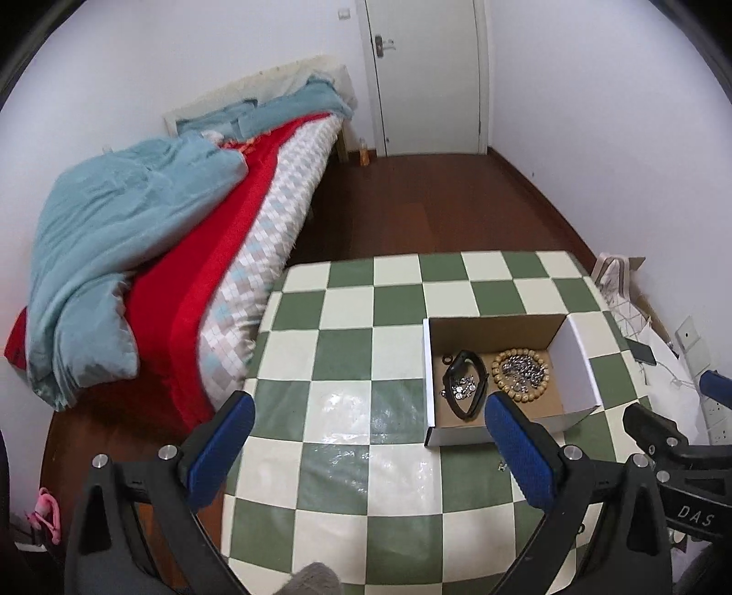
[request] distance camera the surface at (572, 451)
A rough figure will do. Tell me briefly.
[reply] The depth is 61 mm.
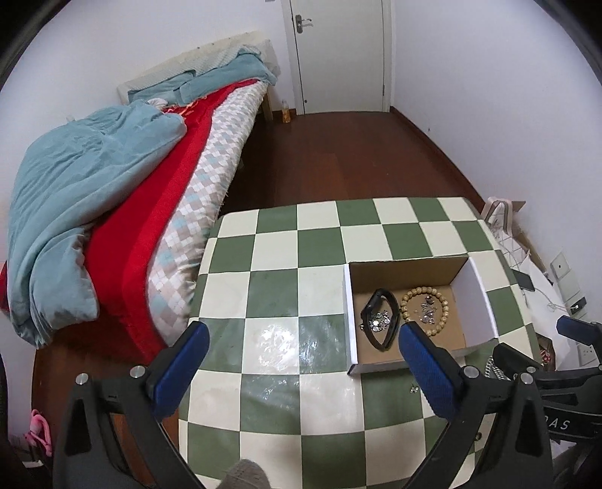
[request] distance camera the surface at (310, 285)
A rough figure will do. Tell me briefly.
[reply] The depth is 340 mm.
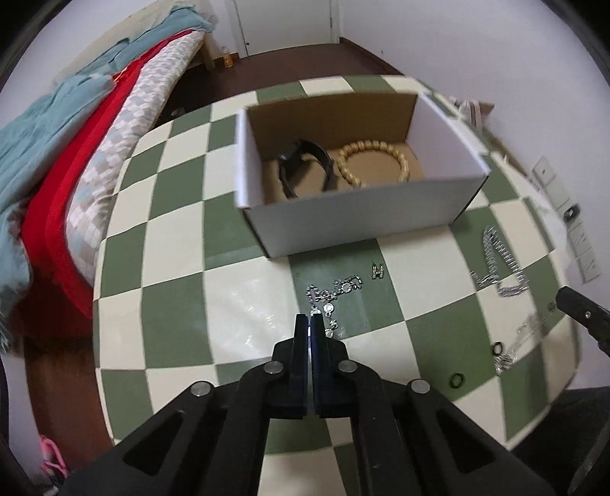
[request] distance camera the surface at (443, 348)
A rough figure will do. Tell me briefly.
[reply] The depth is 154 mm.
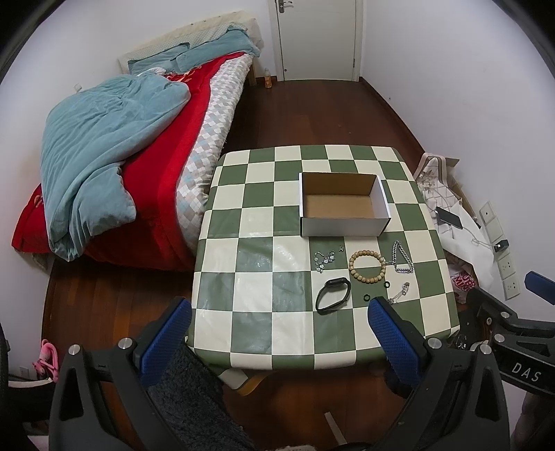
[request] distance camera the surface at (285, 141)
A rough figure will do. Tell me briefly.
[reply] The depth is 1325 mm.
